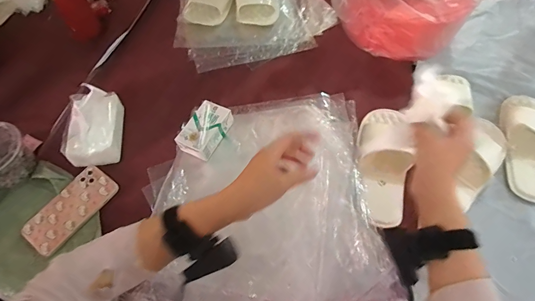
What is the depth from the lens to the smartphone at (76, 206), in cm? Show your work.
Edge pixels: (32, 245), (106, 174)
Real span parallel to the image plane ≈ 18.9 cm
Span in pixels = √((106 - 32)² + (245 - 174)²) = 103 px
Focal length ≈ 320 px
Depth = focal length × real span / span in pixels = 320 × 18.9 / 103 = 58.7 cm
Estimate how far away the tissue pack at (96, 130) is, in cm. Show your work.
Edge pixels: (85, 83), (85, 166)
Real span parallel to the image plane ≈ 15.9 cm
Span in pixels = 166 - 83 = 83 px
Depth = focal length × real span / span in pixels = 320 × 15.9 / 83 = 61.3 cm
